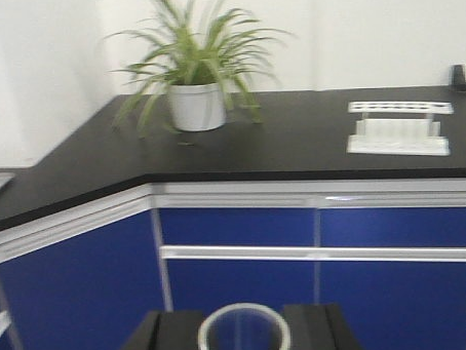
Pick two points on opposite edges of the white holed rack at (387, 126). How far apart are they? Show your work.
Physical span ≈ 19.4 cm
Opposite edges: (356, 126), (440, 128)
Span in pixels = sqrt((440 - 356)^2 + (128 - 126)^2) = 84 px
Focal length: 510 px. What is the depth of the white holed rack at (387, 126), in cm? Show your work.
Depth = focal length * physical span / span in pixels = 510 * 19.4 / 84 = 117.8 cm
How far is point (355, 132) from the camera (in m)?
1.313
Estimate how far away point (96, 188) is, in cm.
108.0
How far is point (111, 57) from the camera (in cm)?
174.3
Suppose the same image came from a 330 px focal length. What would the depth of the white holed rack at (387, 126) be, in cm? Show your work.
Depth = focal length * physical span / span in pixels = 330 * 19.4 / 84 = 76.2 cm
